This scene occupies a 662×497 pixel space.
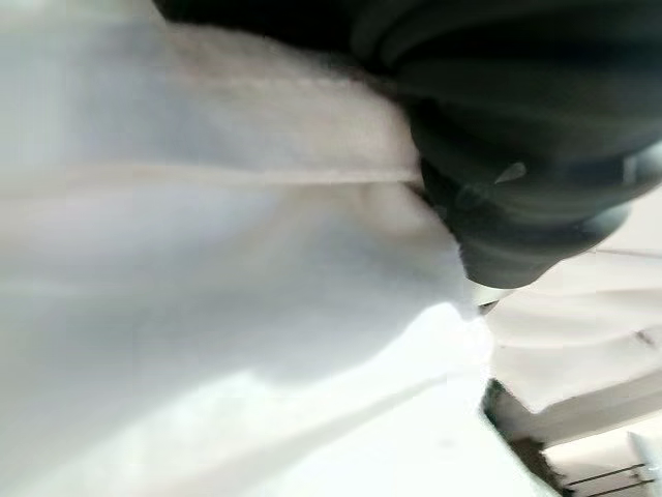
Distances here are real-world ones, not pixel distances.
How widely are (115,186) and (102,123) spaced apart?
1.5cm

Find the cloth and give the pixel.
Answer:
[206,312]

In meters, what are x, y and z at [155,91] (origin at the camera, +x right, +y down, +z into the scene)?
(-0.046, -0.043, 0.080)

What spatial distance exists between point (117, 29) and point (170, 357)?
0.08m

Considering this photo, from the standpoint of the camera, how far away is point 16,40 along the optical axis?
73 mm

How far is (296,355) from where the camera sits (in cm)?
8.8

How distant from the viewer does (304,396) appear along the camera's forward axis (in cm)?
8.9

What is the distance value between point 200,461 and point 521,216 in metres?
0.10

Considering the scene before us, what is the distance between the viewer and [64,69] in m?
0.08

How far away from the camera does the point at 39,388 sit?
76 millimetres

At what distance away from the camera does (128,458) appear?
0.255ft

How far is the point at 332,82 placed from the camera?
75 mm

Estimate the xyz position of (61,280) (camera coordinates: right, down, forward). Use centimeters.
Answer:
(-7.3, 0.4, 8.4)

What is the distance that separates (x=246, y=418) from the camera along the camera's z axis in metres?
0.09
